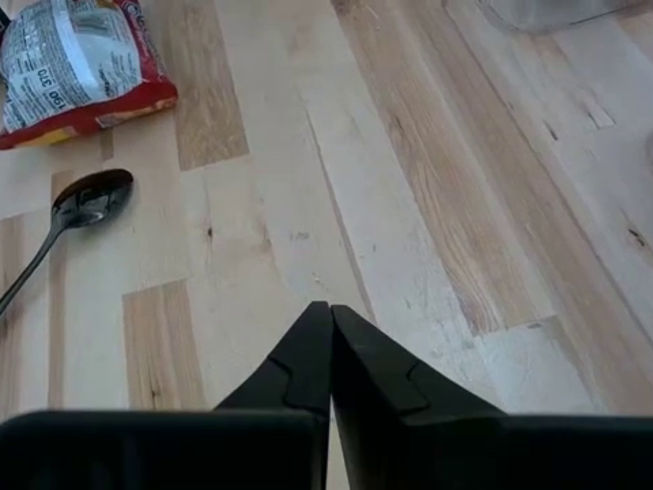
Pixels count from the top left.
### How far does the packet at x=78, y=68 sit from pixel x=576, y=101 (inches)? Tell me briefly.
My estimate is 12.3 inches.

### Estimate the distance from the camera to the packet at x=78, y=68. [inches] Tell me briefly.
Maybe 10.4 inches.

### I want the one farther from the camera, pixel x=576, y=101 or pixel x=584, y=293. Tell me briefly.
I'd go with pixel x=576, y=101.

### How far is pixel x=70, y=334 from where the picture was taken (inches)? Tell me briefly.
Depth: 9.2 inches.

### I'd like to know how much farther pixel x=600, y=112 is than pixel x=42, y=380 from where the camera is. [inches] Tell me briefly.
Around 2.5 inches, I think.

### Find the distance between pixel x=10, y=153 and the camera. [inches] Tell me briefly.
11.4 inches from the camera.

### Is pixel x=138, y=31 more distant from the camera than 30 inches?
No.

